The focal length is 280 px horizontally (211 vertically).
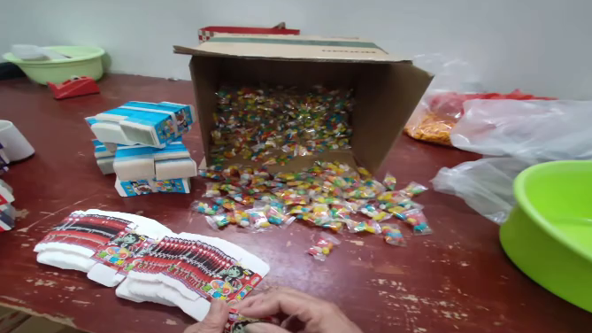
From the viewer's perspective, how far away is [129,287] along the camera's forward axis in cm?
30.7

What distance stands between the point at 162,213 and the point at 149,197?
0.225 ft

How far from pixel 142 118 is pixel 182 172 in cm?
12.9

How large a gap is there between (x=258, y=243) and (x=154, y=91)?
983 millimetres

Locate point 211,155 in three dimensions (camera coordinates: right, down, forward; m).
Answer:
(-0.205, -0.032, 0.672)

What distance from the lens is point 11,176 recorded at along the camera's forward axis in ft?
1.816

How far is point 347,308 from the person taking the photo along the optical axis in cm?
34.1

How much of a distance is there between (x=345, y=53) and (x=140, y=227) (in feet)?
1.845

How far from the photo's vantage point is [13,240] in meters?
0.388

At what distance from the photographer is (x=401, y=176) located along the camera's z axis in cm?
70.1

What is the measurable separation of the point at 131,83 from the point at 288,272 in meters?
1.265

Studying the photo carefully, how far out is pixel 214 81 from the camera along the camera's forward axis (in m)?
0.765

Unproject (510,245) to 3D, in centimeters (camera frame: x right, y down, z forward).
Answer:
(33.4, 16.7, 46.0)

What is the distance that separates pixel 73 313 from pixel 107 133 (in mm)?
369

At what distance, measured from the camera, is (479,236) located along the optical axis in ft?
1.691

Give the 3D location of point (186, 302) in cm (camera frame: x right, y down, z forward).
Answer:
(-13.6, 22.4, 29.8)

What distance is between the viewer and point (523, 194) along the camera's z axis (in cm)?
43.0

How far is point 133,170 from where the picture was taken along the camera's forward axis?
17.71 inches

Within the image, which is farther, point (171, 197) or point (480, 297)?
point (171, 197)
